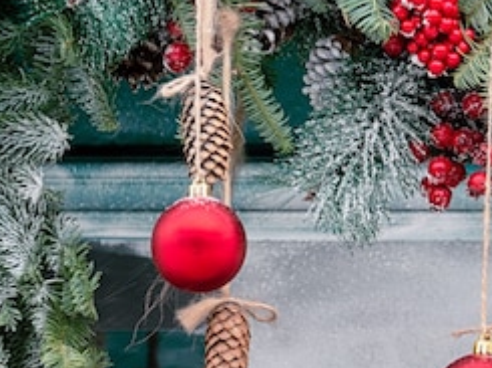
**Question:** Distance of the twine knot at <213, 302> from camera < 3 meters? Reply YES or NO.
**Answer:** YES

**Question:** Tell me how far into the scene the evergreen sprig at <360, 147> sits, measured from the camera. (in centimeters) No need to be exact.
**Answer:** 140 centimeters

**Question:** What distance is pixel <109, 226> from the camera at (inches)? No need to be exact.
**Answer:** 67 inches

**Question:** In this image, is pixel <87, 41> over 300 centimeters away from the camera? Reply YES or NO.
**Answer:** NO

